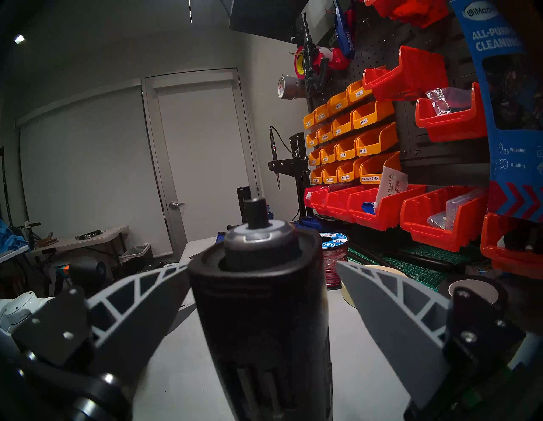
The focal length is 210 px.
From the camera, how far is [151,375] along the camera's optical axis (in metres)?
0.231

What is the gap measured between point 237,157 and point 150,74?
4.391 feet

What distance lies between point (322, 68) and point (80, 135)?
267.7cm

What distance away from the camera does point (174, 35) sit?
202.1cm

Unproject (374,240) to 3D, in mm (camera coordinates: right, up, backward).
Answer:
(296, -89, -557)

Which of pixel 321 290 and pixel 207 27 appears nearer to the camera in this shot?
pixel 321 290

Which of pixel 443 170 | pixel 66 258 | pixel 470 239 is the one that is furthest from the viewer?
pixel 66 258

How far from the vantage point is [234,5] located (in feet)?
2.110

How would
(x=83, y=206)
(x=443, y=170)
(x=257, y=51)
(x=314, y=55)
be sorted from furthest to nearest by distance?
(x=83, y=206)
(x=257, y=51)
(x=314, y=55)
(x=443, y=170)

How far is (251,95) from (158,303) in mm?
2353

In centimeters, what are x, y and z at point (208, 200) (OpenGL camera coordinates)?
(-69.0, 9.4, -236.9)

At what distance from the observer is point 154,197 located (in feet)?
7.293

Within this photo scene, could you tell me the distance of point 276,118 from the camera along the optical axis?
5.138ft

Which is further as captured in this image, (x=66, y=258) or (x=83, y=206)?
(x=83, y=206)

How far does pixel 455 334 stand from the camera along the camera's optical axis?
0.043 m

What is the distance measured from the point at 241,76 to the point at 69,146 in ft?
6.991

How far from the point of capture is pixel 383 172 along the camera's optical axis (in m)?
0.414

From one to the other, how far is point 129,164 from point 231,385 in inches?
102.05

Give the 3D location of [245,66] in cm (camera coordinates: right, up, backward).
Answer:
(-24.3, 154.0, -208.6)

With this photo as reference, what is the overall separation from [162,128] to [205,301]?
2.537 metres

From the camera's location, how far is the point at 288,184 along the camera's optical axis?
1585 mm

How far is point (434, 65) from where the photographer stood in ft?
1.032

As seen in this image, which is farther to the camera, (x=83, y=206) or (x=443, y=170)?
(x=83, y=206)
